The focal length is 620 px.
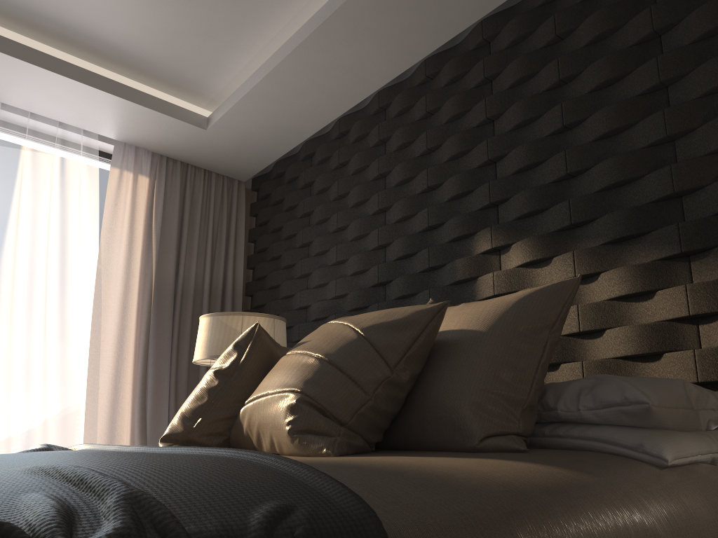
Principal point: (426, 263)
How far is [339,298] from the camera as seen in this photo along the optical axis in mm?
3478

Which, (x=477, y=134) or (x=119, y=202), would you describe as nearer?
(x=477, y=134)

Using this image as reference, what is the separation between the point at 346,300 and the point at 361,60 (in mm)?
1274

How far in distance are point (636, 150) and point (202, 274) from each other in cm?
321

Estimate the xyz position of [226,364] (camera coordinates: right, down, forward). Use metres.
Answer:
(-0.60, 0.31, 1.85)

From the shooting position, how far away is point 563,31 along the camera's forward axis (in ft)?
8.03

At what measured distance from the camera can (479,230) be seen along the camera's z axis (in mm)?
2665

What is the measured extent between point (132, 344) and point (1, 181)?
3.83ft

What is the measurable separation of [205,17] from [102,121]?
1.13 m

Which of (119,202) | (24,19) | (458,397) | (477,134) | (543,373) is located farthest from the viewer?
(119,202)

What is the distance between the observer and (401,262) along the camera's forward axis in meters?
3.07

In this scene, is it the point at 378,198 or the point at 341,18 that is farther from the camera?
the point at 378,198

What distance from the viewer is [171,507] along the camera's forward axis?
716mm

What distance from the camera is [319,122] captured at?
3.78 metres

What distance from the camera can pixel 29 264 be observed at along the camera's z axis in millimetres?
3501

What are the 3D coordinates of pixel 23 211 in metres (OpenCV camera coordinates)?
(-2.32, -0.29, 3.54)

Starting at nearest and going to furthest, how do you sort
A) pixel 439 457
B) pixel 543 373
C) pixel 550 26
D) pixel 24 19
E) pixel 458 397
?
1. pixel 439 457
2. pixel 458 397
3. pixel 543 373
4. pixel 550 26
5. pixel 24 19

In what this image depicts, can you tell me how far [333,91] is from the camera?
344cm

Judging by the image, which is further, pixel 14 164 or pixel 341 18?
pixel 14 164

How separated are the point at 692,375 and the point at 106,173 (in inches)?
835

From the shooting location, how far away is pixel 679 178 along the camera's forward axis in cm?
197

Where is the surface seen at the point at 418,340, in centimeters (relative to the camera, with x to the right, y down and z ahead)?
(-2, 21, 164)

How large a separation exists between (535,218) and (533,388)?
1.00 m
